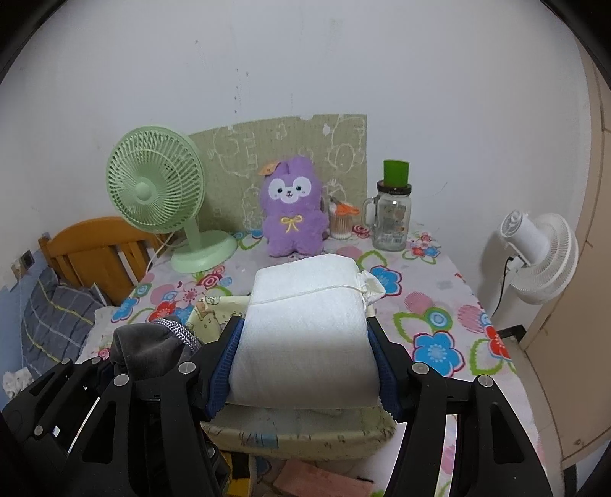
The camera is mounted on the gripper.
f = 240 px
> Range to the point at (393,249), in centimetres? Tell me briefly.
The depth is 46.7 centimetres.
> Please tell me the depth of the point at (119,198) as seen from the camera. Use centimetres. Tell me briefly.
Estimated at 33.8 centimetres.
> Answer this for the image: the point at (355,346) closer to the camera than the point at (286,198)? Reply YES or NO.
YES
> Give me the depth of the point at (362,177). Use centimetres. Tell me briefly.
Looks like 53.3 centimetres.
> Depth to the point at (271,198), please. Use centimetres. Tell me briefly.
47.5 centimetres or so.
